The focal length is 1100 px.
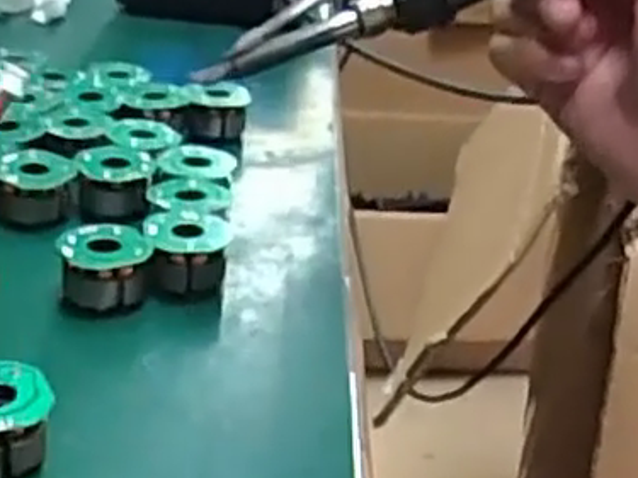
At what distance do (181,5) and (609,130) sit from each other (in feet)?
1.264

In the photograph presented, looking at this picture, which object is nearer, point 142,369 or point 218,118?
point 142,369

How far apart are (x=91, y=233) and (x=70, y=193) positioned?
5.3 centimetres

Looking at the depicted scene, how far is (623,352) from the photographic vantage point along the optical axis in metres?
0.546

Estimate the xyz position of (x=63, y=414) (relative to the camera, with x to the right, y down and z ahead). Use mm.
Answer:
(-76, 52, 320)

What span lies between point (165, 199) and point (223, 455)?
0.127 metres

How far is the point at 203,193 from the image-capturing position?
16.40 inches

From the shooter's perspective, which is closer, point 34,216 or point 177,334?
point 177,334

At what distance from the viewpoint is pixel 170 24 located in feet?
2.290

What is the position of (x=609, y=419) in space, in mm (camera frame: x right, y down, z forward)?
(145, 90, 560)

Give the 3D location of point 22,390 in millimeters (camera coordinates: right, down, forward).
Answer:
(-81, 41, 292)

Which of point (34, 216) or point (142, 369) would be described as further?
point (34, 216)

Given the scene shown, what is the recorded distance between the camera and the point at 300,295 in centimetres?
39.5

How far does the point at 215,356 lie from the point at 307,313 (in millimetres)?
42

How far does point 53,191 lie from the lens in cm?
41.7

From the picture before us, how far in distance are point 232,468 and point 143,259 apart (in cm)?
9.1

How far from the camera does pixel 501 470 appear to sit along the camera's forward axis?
1489 mm

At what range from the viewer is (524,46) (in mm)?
377

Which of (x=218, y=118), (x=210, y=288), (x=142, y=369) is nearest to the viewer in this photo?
(x=142, y=369)

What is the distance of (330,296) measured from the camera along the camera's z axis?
0.396 metres

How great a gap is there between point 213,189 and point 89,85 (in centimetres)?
12.6

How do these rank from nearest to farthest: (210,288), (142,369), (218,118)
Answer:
(142,369) < (210,288) < (218,118)

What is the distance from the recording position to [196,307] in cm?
38.1
